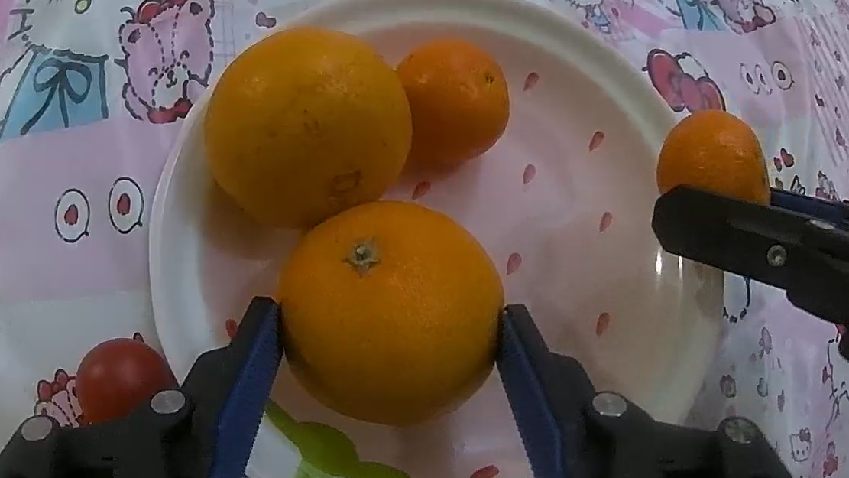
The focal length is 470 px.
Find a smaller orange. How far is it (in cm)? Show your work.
Pixel: (454, 112)
Opposite edges: (447, 37), (463, 162)
Size in the image = √((463 - 447)² + (162 - 37)²) = 126 px
True size ≈ 4.3 cm
Depth = focal length · true size / size in the image = 470 · 4.3 / 126 = 16.0 cm
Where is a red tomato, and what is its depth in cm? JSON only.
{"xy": [121, 375], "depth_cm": 11.2}
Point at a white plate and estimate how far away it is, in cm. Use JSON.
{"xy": [630, 131], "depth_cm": 17.1}
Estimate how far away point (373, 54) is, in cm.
13.2
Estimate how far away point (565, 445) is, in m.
0.066
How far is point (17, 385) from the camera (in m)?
0.113
